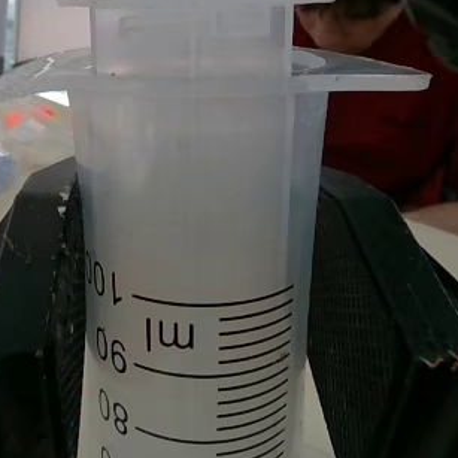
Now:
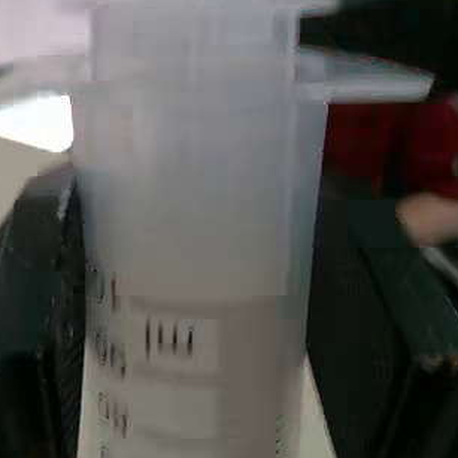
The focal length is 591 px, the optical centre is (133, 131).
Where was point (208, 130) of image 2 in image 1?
moved
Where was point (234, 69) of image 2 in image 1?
moved
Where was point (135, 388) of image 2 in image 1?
moved
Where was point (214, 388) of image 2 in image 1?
moved
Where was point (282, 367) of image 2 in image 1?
on the gripper
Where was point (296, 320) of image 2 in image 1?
on the gripper
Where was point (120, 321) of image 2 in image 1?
moved
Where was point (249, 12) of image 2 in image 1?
moved
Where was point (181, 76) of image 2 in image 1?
moved
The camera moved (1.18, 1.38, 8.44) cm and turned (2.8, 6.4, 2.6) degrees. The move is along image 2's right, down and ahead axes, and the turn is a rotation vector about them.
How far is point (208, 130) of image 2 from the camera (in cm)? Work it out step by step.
Same point in image 1: it moved, so can't triangulate
Depth ≈ 7.3 cm
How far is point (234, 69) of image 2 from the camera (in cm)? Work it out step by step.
Same point in image 1: it moved, so can't triangulate
Depth ≈ 7.3 cm
